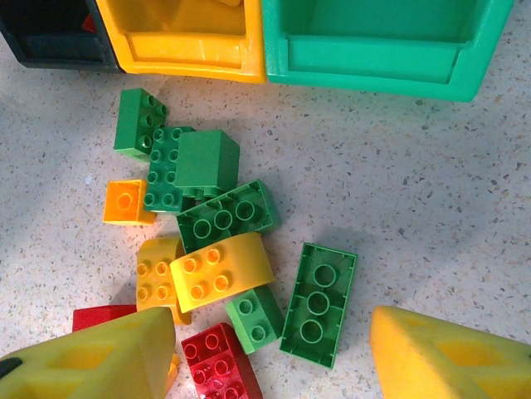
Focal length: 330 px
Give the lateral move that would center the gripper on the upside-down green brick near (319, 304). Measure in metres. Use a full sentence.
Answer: To line the gripper up with the upside-down green brick near (319, 304), it needs to move 0.029 metres to the right.
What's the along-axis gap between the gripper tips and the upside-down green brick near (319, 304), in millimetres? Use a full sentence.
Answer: Ignoring sideways offset, the upside-down green brick near (319, 304) is ahead of the fingertips along the approach axis by 75 millimetres.
